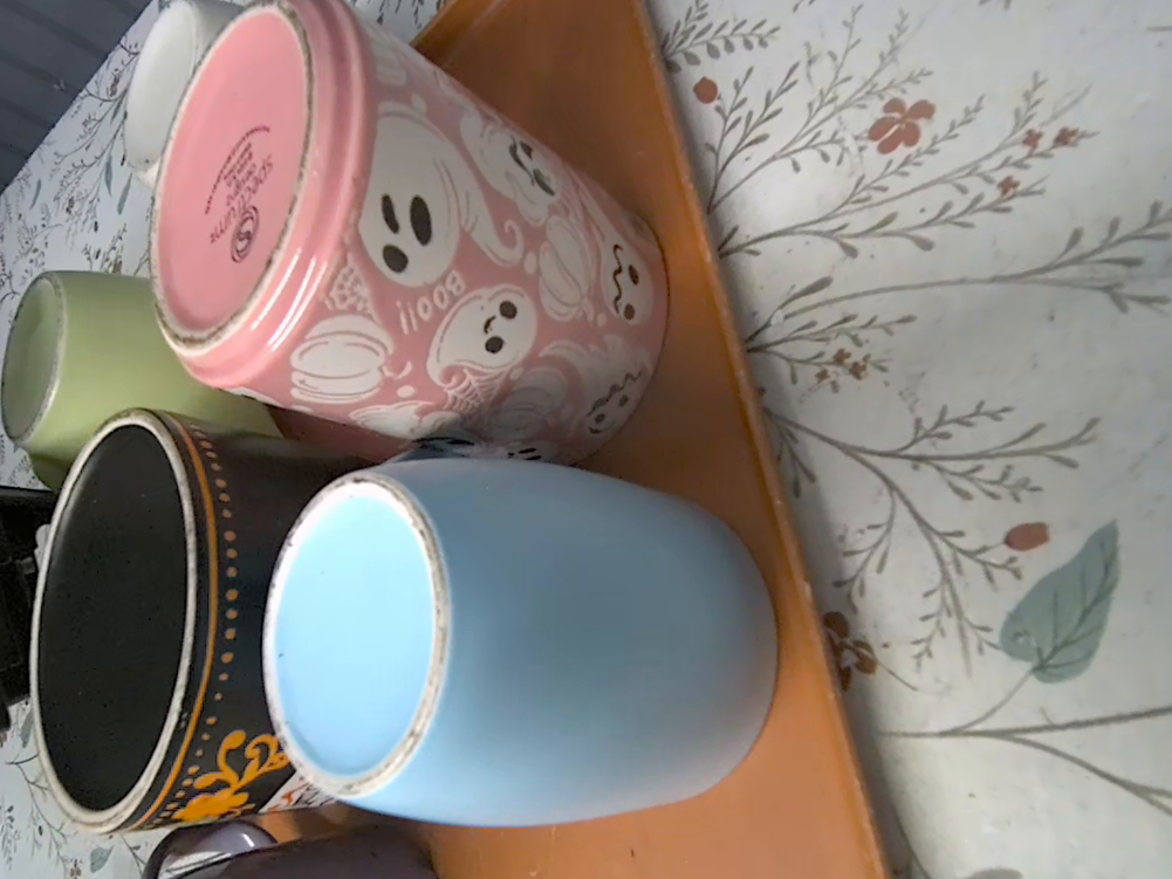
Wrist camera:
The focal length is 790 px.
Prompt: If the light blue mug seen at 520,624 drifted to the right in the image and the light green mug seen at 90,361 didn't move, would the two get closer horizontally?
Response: no

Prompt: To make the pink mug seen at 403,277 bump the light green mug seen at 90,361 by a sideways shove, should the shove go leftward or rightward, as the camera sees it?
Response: leftward

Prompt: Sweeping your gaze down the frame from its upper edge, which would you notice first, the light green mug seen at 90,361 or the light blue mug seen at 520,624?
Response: the light green mug

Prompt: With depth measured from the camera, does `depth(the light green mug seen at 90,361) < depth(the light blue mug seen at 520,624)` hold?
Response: no

